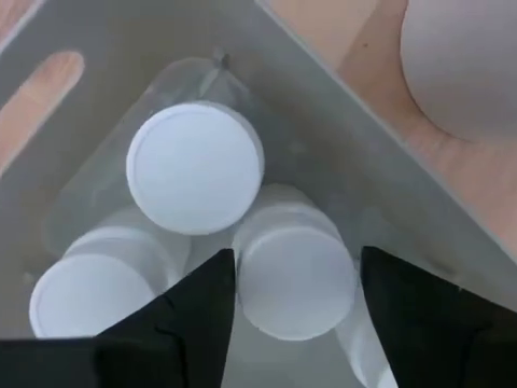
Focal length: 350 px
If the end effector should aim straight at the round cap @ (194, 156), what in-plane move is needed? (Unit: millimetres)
28 mm left, 34 mm up
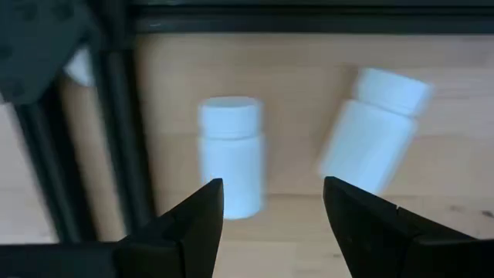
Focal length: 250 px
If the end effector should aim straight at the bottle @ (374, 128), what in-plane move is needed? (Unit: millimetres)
59 mm right, 15 mm up
